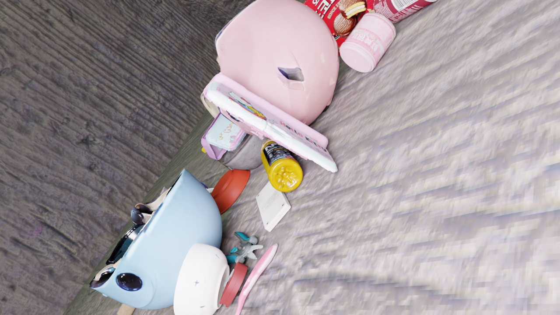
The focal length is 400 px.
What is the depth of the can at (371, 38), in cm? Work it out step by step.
Endpoints: (386, 17), (350, 67)
Real size ≈ 10.4 cm
Size in pixels = sqrt((386 - 350)^2 + (67 - 17)^2) = 62 px
Depth = focal length * real size / size in pixels = 400 * 10.4 / 62 = 67.1 cm
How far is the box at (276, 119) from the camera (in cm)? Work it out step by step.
Endpoints: (205, 88), (337, 169)
Real size ≈ 22.1 cm
Size in pixels = sqrt((337 - 205)^2 + (169 - 88)^2) = 155 px
Depth = focal length * real size / size in pixels = 400 * 22.1 / 155 = 57.0 cm
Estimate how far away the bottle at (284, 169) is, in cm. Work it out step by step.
Endpoints: (268, 139), (288, 192)
Real size ≈ 9.7 cm
Size in pixels = sqrt((288 - 268)^2 + (192 - 139)^2) = 57 px
Depth = focal length * real size / size in pixels = 400 * 9.7 / 57 = 68.1 cm
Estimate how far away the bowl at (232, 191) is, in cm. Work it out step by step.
Endpoints: (249, 170), (219, 212)
Real size ≈ 11.5 cm
Size in pixels = sqrt((249 - 219)^2 + (212 - 170)^2) = 52 px
Depth = focal length * real size / size in pixels = 400 * 11.5 / 52 = 88.5 cm
